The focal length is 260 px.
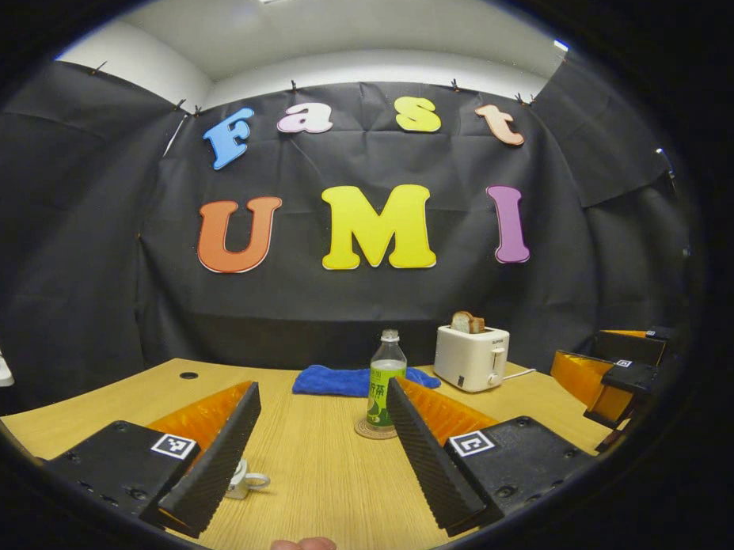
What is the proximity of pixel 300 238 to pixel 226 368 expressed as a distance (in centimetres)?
53.3

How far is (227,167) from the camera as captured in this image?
80.5cm

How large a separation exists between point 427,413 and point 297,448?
1.067 ft

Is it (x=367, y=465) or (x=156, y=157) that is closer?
(x=367, y=465)

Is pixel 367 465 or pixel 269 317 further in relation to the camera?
pixel 269 317

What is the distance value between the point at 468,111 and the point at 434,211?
66.2 centimetres

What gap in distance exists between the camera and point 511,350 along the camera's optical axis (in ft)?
2.355

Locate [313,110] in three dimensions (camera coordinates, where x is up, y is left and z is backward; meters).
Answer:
(0.811, 0.187, -0.859)

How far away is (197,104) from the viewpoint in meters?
0.836

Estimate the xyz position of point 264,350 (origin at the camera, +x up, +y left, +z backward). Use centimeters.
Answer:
(-26.9, 31.0, -69.9)

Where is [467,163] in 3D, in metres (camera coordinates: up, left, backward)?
(0.461, -0.391, -0.805)

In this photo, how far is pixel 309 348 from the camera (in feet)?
2.323

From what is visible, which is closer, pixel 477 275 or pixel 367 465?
pixel 367 465

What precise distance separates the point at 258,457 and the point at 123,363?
77.7cm

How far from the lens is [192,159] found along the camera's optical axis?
2.589 ft

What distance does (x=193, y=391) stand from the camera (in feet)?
1.434

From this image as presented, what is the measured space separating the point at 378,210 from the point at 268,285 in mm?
432

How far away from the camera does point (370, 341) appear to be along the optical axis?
2.360 ft

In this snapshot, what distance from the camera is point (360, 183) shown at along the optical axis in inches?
31.10

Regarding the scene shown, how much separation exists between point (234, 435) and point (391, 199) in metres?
0.794

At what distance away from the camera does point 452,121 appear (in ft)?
2.750
